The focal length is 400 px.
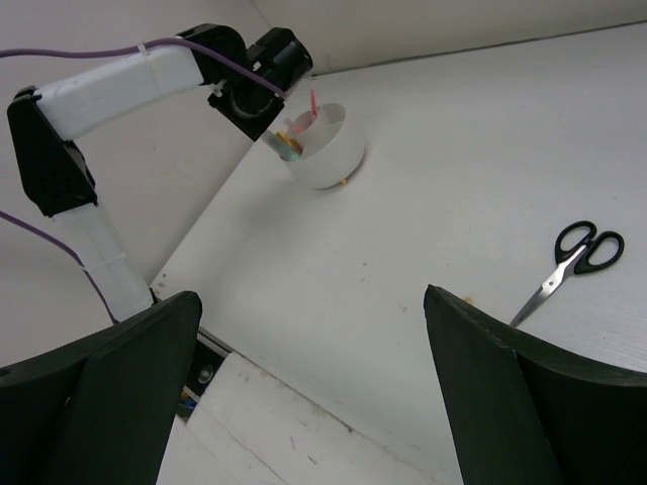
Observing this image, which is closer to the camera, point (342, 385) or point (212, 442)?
point (342, 385)

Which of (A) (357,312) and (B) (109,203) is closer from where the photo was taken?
(A) (357,312)

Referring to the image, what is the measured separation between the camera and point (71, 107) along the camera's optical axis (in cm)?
44.3

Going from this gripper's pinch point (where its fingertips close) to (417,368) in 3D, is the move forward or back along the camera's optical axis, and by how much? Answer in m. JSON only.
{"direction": "forward", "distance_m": 0.321}

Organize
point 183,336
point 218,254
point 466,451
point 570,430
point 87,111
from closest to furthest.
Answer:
point 570,430 → point 466,451 → point 183,336 → point 87,111 → point 218,254

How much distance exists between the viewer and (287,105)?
1063 millimetres

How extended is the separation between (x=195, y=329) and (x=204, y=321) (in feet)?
2.038

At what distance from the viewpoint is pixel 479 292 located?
0.481 m

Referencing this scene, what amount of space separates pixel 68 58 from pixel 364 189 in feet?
2.017

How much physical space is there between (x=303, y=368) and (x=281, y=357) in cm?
4.7

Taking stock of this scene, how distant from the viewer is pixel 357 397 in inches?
19.22

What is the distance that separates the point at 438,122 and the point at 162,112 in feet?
1.989

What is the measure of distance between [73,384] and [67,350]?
0.72 inches

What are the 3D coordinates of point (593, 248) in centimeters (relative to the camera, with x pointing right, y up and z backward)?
(29.4, -0.3, -43.3)

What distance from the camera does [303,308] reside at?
0.620 meters

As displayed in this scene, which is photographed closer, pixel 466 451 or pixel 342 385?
pixel 466 451

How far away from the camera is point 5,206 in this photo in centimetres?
72.3

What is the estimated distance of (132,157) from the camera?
0.869 meters

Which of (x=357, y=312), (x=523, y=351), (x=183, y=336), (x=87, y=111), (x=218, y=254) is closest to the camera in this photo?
(x=523, y=351)

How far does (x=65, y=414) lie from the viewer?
7.3 cm

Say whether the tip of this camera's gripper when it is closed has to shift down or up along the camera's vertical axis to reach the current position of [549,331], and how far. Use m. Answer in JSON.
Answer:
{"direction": "down", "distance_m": 0.072}

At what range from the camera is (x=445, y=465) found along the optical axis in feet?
1.302

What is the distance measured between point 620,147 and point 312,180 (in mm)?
456

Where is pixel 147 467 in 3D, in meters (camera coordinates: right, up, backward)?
(-0.047, -0.059, -0.105)

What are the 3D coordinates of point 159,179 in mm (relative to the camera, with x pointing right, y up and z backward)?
(-383, 152, -916)

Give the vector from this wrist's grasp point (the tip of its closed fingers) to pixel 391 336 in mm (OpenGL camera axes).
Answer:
(90, -98, -361)

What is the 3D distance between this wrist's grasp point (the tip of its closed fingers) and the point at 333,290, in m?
0.462
